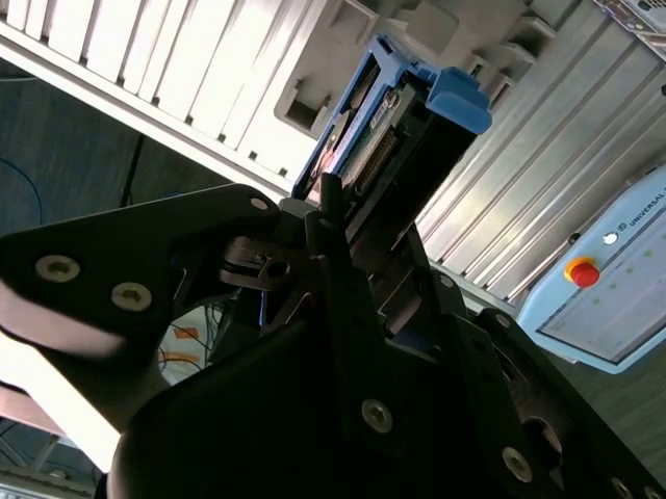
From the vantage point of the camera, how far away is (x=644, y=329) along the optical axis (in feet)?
1.862

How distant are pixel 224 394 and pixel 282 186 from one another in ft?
1.460

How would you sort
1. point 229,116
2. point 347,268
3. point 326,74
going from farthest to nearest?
point 229,116, point 326,74, point 347,268

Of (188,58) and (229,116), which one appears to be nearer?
(188,58)

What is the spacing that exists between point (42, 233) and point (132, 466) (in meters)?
0.046

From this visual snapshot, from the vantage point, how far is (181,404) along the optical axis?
0.202 ft

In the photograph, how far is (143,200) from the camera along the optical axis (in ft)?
4.640

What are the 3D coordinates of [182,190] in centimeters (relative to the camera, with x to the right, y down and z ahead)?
(-50.7, -19.1, 139.2)

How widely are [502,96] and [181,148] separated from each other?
35.3cm

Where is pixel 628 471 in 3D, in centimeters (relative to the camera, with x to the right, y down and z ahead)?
(6.3, 4.8, 8.7)

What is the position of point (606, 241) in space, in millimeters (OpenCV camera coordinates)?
(322, -6, 479)

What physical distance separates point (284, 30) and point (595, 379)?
210.4 centimetres

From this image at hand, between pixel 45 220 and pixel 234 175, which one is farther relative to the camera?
pixel 45 220

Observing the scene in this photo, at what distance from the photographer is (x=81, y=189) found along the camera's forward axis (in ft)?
4.599

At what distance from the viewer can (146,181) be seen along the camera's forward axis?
4.523 ft

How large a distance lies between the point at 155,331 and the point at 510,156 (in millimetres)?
481

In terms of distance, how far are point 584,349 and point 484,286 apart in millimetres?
176

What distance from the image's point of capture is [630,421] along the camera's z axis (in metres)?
2.027

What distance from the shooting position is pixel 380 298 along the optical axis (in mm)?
137

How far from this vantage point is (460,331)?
0.098 metres

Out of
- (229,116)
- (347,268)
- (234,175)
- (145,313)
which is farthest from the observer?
(234,175)

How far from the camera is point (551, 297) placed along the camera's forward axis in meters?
0.521
